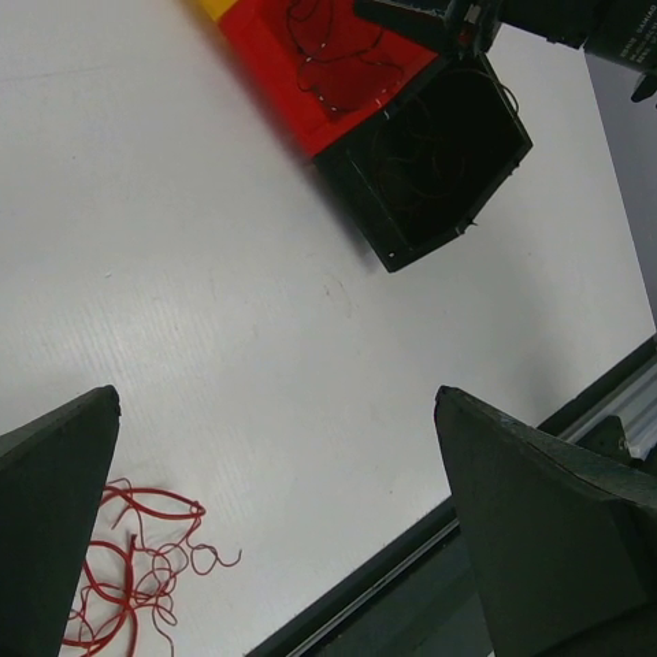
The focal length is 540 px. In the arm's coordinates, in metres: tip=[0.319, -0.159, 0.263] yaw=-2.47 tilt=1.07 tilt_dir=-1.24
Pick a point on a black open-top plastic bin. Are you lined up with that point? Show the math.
Black open-top plastic bin: pixel (416, 170)
Spot straight below the gripper: (90, 390)
Gap right in the picture ≈ 0.293 m
Gap up in the picture ≈ 0.208 m
Picture right, in the arm's axes = (cos(yaw), sin(yaw)) = (cos(-2.47), sin(-2.47)) = (-0.783, -0.622)
Picture up, in the arm's axes = (-sin(yaw), cos(yaw)) = (0.622, -0.783)
Move = gap right × picture right + gap up × picture up = 0.293 × (-0.783, -0.622) + 0.208 × (0.622, -0.783) = (-0.100, -0.345) m
Goal = tip + move = (0.319, -0.159) + (-0.100, -0.345) = (0.219, -0.504) m
Length of the move = √((-0.100)² + (-0.345)²) = 0.359 m
Lined up (within 0.02 m)? 0.359 ≥ 0.02, so no
